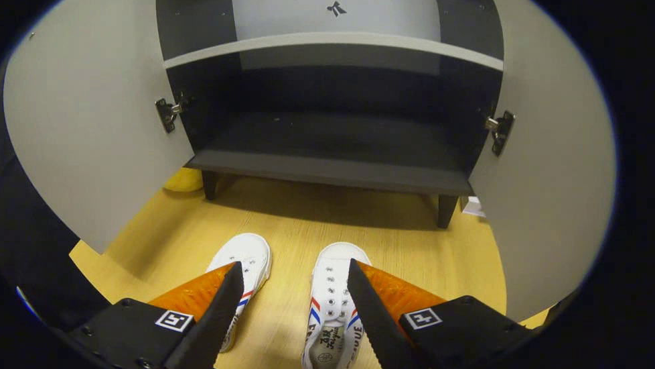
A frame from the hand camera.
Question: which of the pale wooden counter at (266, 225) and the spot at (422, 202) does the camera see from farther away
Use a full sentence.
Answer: Between the pale wooden counter at (266, 225) and the spot at (422, 202), the greater distance from the camera belongs to the spot at (422, 202).

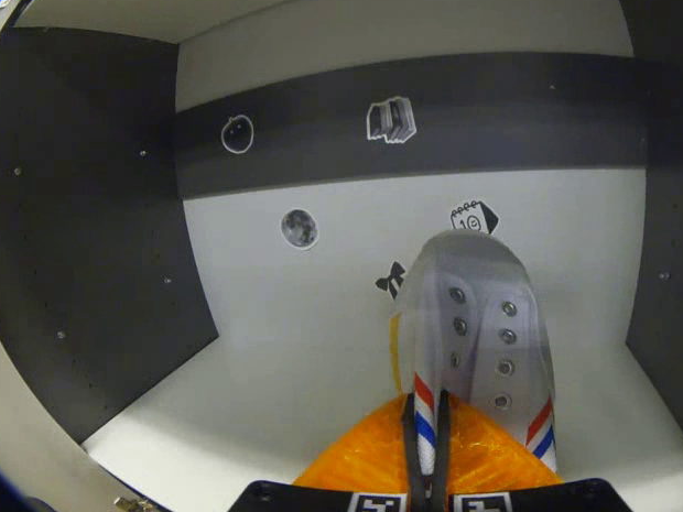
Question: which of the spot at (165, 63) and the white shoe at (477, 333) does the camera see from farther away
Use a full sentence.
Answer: Between the spot at (165, 63) and the white shoe at (477, 333), the greater distance from the camera belongs to the spot at (165, 63).

